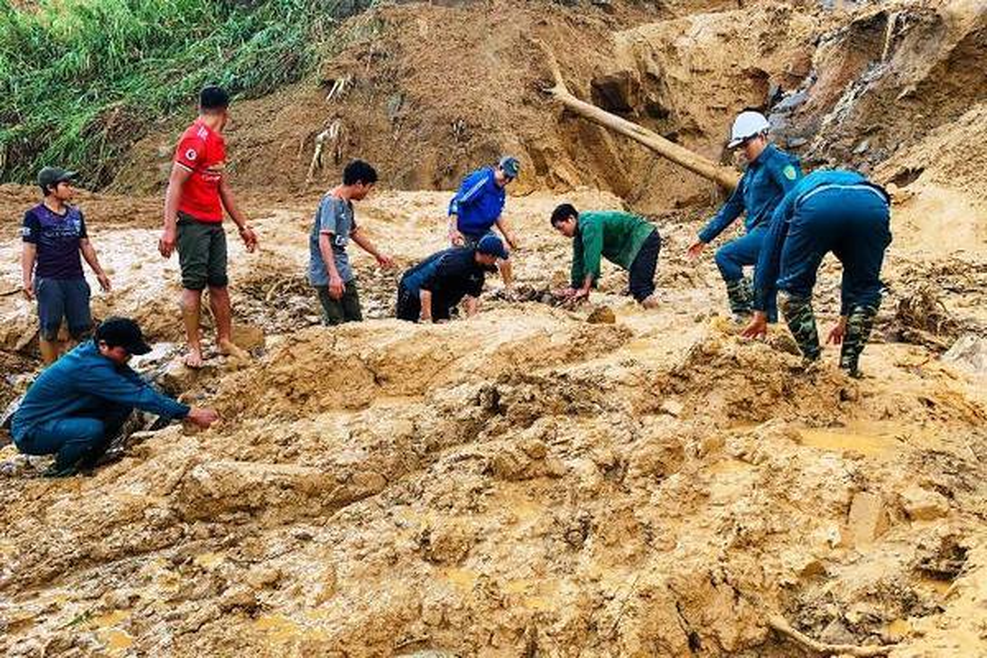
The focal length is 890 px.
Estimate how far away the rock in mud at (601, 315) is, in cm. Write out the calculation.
Endpoints: (587, 317), (616, 317)
Real size ~ 16.9 cm
Size in pixels = 616 - 587 = 29 px
Distance from the camera = focal length * real size / size in pixels = 890 * 16.9 / 29 = 518.7 cm
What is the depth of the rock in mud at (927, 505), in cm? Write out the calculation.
Endpoints: (900, 503), (948, 503)
Real size ~ 15.0 cm
Size in pixels = 948 - 900 = 48 px
Distance from the camera = focal length * real size / size in pixels = 890 * 15.0 / 48 = 278.1 cm
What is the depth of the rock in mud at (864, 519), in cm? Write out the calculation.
Endpoints: (866, 492), (866, 546)
Real size ~ 16.9 cm
Size in pixels = 546 - 492 = 54 px
Distance from the camera = focal length * real size / size in pixels = 890 * 16.9 / 54 = 278.5 cm
